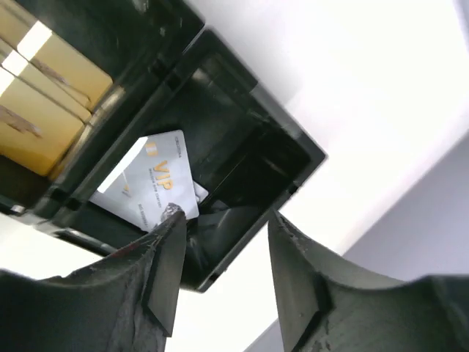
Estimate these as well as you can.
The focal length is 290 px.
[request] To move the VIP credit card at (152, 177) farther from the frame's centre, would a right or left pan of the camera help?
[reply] right
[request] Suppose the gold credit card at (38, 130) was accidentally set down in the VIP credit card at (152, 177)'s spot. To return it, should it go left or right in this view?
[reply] left
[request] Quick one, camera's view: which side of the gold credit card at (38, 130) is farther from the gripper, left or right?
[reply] left
